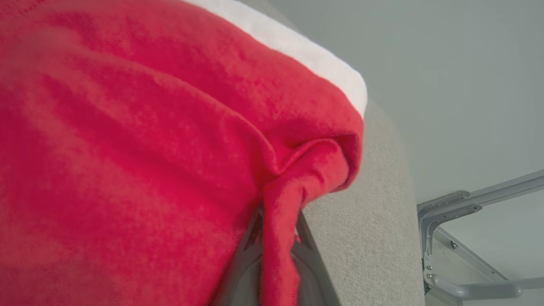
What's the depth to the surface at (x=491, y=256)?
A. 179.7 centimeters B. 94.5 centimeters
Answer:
B. 94.5 centimeters
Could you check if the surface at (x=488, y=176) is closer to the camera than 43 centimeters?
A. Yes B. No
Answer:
B. No
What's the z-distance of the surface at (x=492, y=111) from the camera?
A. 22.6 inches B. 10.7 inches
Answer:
A. 22.6 inches
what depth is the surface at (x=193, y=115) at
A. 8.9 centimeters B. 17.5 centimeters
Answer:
A. 8.9 centimeters
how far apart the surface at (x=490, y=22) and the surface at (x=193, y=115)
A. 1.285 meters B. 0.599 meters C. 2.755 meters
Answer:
B. 0.599 meters
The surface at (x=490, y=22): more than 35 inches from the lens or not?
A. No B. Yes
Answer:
A. No
